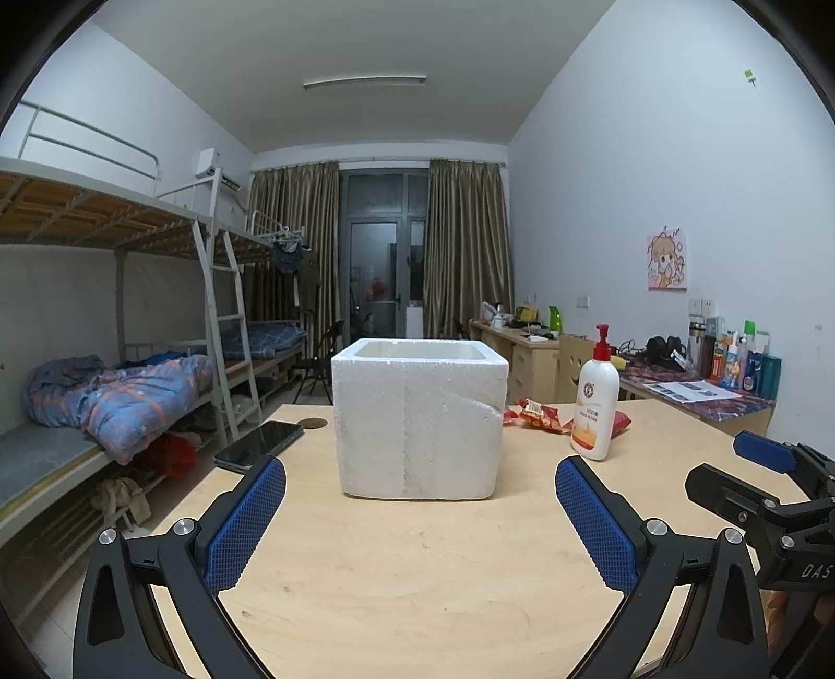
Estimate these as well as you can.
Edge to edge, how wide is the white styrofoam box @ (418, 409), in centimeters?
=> About 16.8 cm
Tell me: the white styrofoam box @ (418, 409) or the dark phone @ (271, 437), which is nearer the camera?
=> The white styrofoam box
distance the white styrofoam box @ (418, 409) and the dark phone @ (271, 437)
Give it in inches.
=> About 11.0 in
